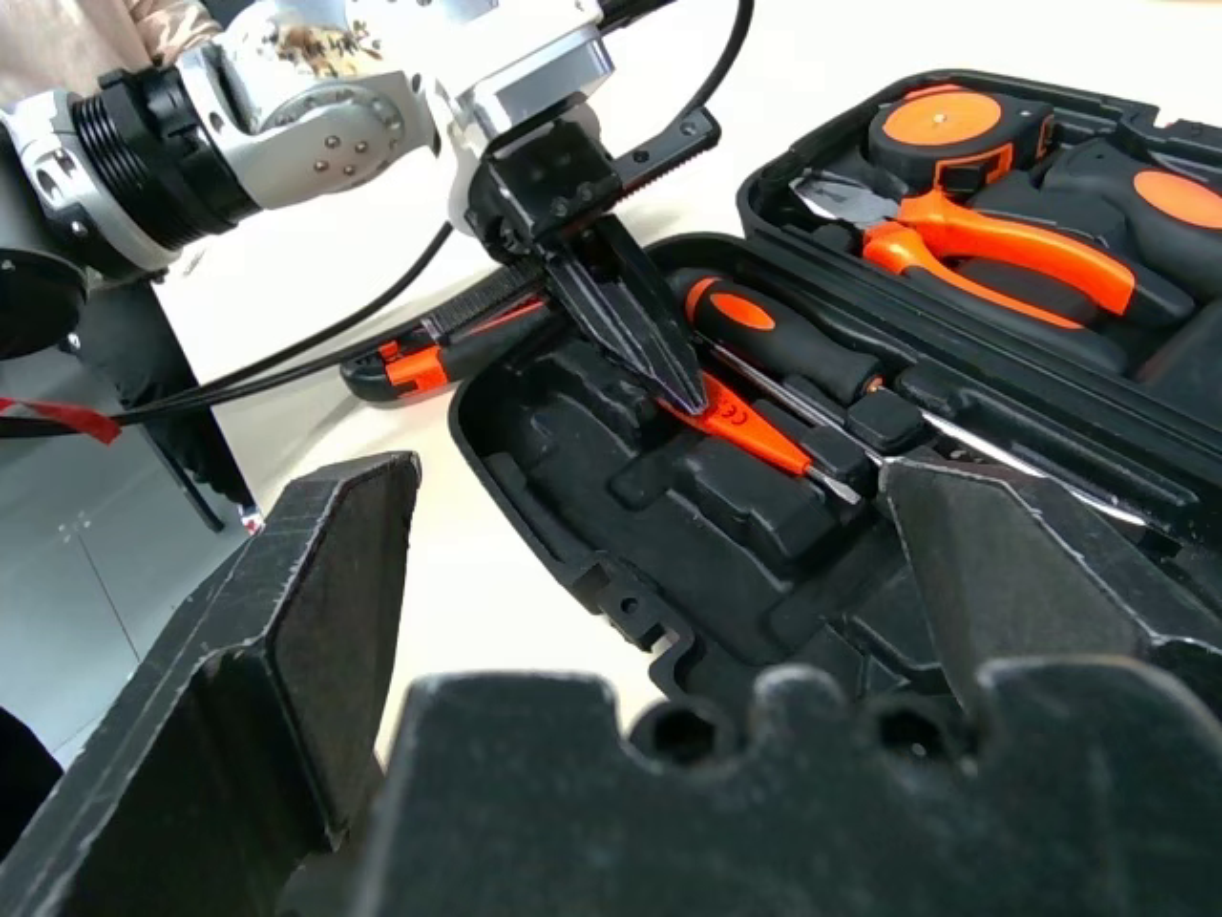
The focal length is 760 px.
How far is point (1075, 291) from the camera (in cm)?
24.4
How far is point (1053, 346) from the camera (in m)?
0.220
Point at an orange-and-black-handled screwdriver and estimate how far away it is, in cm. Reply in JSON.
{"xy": [736, 316], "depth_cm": 26.6}
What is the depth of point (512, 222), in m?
0.231
